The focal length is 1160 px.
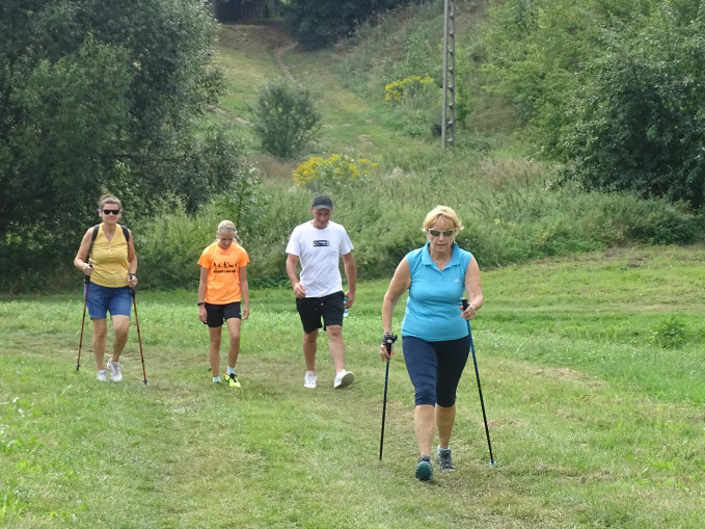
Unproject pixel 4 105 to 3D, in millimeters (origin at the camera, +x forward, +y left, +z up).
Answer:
(27199, 7993, 3659)

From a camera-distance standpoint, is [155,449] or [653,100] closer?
[155,449]

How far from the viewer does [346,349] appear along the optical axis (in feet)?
57.3

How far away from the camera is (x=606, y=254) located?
1153 inches

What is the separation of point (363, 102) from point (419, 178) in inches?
1104

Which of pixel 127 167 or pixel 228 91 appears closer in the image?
pixel 127 167

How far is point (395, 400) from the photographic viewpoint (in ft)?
41.9

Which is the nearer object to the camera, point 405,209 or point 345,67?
point 405,209

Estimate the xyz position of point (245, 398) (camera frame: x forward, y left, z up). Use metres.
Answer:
(12.83, 1.17, -1.47)

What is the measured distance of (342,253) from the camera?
43.5 feet

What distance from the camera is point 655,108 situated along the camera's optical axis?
1248 inches

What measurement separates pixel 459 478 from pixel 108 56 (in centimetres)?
1984

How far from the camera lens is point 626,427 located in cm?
1054

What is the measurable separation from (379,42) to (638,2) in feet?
113

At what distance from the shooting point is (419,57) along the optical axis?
66.1 metres

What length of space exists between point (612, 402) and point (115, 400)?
5.20m

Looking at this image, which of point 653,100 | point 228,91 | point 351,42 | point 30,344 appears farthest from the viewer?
point 351,42

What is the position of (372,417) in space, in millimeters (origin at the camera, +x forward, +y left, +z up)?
(11943, -204, -1570)

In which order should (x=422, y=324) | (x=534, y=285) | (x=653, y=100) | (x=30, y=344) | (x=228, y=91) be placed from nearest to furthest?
(x=422, y=324)
(x=30, y=344)
(x=534, y=285)
(x=653, y=100)
(x=228, y=91)

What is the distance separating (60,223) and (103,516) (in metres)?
21.5

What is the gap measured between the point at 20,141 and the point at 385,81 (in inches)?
1658

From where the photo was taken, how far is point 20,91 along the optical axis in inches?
1023

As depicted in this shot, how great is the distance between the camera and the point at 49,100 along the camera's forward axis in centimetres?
2609
